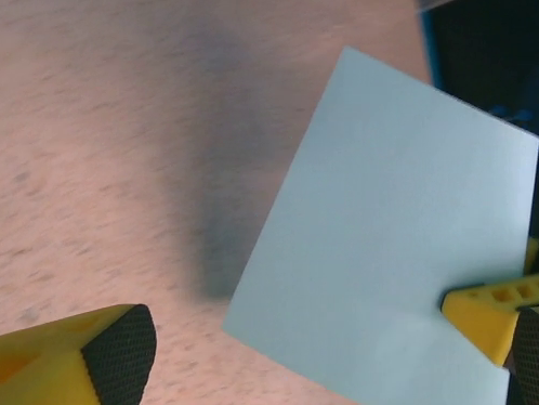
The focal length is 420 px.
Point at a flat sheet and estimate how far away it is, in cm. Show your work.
Pixel: (385, 250)
Opposite edges: (349, 397), (478, 109)
Apparent span = √((478 - 349)² + (397 - 109)²) = 316 px
Actual span ≈ 17.0 cm
Depth = focal length × actual span / apparent span = 420 × 17.0 / 316 = 22.6 cm
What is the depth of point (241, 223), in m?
0.34
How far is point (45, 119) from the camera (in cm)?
23.3
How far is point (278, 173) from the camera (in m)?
0.38
